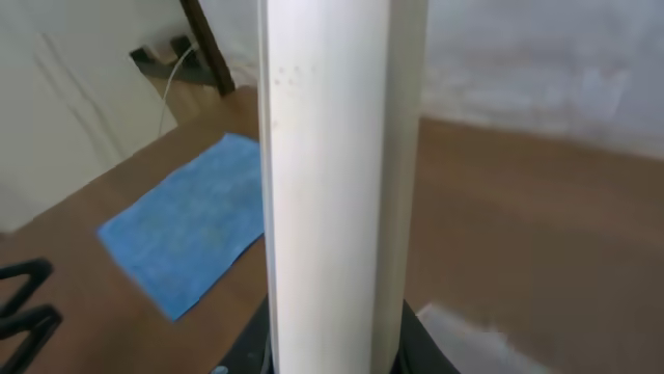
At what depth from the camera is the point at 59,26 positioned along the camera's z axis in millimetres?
1316

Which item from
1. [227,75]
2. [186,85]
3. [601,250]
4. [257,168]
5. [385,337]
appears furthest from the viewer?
[186,85]

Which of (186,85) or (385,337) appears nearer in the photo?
(385,337)

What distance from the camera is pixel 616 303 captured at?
0.295 meters

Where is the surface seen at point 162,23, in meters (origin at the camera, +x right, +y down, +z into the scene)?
(-0.776, -0.769, 1.562)

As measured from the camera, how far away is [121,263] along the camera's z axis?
0.511 metres

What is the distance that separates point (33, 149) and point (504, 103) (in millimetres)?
1683

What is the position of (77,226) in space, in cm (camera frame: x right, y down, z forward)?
(-46.5, 6.9, 62.1)

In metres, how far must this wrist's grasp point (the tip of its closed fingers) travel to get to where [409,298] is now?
0.276

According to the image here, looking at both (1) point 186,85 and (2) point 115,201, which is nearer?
(2) point 115,201

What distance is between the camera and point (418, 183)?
0.474m

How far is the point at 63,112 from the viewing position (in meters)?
1.395

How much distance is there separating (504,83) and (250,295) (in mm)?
441

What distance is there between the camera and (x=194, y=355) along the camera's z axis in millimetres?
363

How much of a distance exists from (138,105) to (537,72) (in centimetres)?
166.2

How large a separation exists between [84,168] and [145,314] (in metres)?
1.398

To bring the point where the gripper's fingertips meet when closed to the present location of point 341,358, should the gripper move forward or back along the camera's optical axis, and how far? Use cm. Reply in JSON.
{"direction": "back", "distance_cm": 3.9}

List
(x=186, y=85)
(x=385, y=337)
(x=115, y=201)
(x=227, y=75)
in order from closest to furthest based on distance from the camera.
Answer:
(x=385, y=337), (x=115, y=201), (x=227, y=75), (x=186, y=85)

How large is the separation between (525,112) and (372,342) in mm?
512

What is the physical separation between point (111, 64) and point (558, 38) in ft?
5.472

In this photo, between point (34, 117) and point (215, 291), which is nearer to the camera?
point (215, 291)

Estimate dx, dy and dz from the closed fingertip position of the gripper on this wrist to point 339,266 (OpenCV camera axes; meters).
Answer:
(0.001, -0.018, -0.043)

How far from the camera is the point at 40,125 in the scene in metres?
1.352

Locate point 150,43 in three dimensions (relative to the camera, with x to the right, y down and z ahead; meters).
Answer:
(-0.824, -0.674, 1.554)

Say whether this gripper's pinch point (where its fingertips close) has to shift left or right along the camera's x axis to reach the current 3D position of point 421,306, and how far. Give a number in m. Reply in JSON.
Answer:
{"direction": "right", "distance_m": 0.092}

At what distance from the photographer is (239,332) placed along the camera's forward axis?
7.3cm

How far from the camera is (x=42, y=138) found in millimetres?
1366
